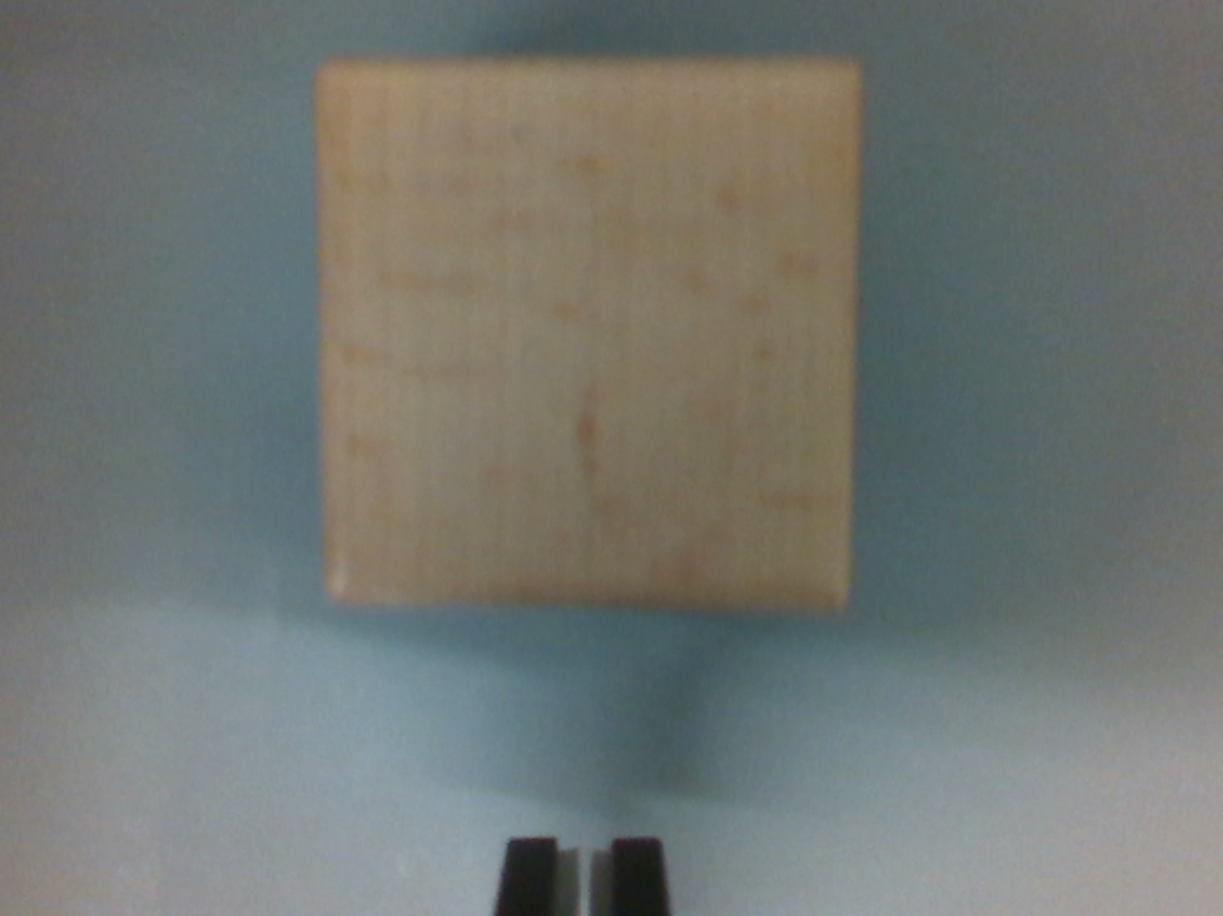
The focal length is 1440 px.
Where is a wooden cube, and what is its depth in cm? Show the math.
Location: (591, 258)
Edges: (587, 62), (587, 603)
Apparent size = 603 - 62 = 541 px
True size ~ 4.3 cm
Distance = focal length * true size / apparent size = 1440 * 4.3 / 541 = 11.4 cm
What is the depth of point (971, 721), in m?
0.16
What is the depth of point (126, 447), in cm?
16.0
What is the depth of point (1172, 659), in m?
0.16
